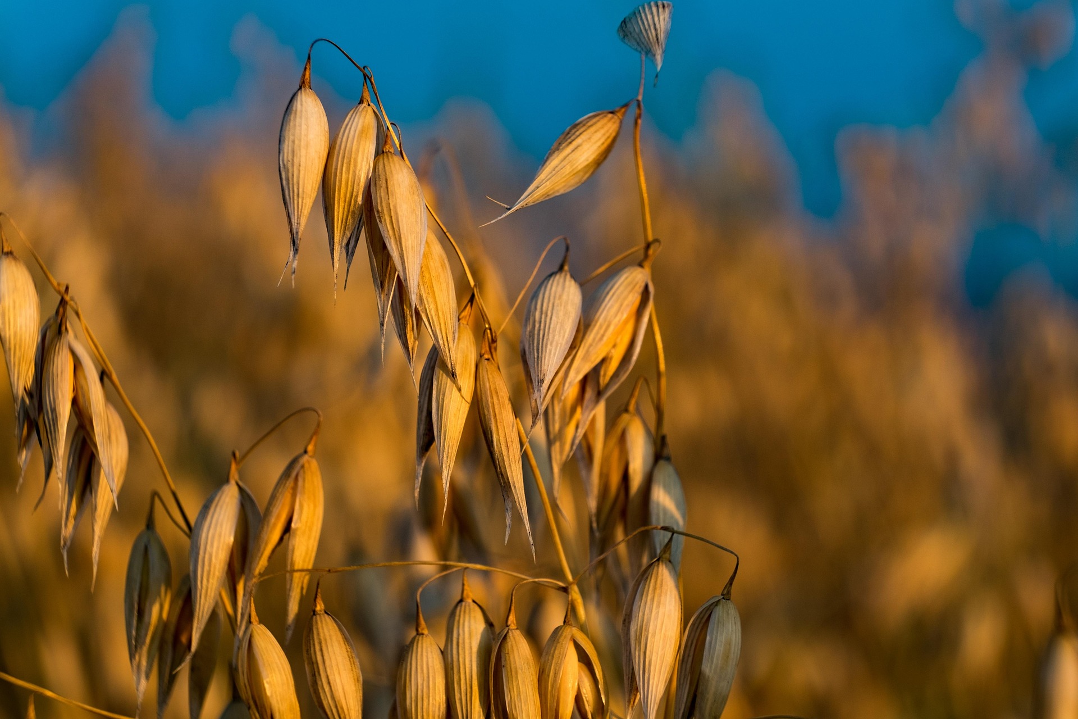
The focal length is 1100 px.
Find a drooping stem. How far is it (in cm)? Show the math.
Location: (411, 564)
Opposite edges: (256, 577), (564, 583)
Size in pixels = √((564 - 256)² + (583 - 577)²) = 308 px
Real size ≈ 3.3 cm
Depth = focal length · real size / size in pixels = 1100 · 3.3 / 308 = 11.8 cm
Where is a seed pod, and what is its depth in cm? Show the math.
Location: (501, 433)
Opposite edges: (484, 332), (534, 554)
Size in pixels = √((534 - 484)² + (554 - 332)²) = 228 px
Real size ≈ 2.5 cm
Depth = focal length · real size / size in pixels = 1100 · 2.5 / 228 = 12.1 cm
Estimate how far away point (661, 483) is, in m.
0.138
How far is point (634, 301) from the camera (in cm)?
13.1
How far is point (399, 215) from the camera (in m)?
0.115
